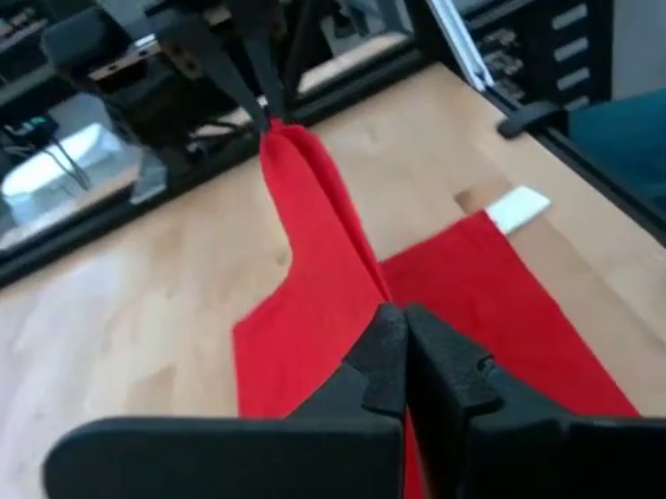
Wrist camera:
The surface at (378,372) vs the surface at (106,359), which is nearer the lens?
Answer:
the surface at (378,372)
The surface at (50,75) vs the surface at (580,264), which is nearer the lens?
Answer:
the surface at (580,264)
The surface at (114,277) vs the surface at (504,114), which is nearer the lens?
Answer:
the surface at (504,114)
